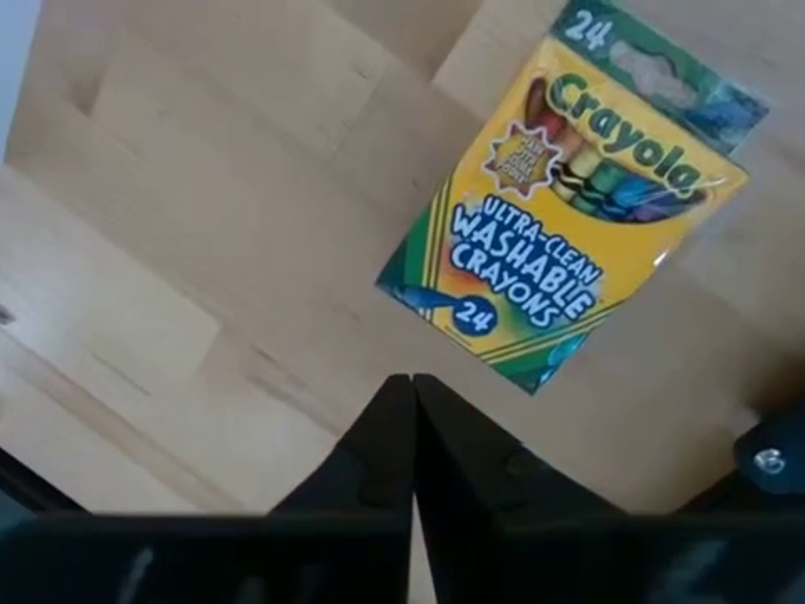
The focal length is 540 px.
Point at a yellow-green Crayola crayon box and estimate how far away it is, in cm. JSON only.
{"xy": [571, 195], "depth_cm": 16.4}
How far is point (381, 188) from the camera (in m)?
0.214
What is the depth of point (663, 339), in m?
0.209
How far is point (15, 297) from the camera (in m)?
0.296
